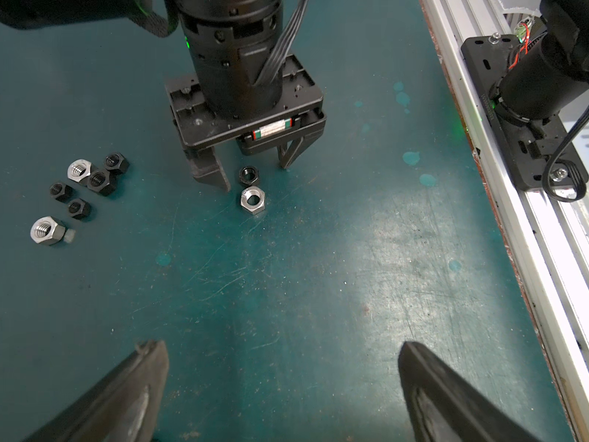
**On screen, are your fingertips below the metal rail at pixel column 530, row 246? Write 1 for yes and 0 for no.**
1

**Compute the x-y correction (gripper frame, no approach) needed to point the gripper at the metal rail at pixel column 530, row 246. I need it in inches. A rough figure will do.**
right by 9, then down by 2

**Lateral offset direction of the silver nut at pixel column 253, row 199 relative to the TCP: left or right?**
left

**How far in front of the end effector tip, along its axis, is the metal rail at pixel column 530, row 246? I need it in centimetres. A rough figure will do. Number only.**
14

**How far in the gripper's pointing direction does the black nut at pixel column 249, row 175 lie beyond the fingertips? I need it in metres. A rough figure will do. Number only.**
0.19

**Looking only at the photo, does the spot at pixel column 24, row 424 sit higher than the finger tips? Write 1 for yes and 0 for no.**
0

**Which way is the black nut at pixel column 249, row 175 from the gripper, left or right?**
left

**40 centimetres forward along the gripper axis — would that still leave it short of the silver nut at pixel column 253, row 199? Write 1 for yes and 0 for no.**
0

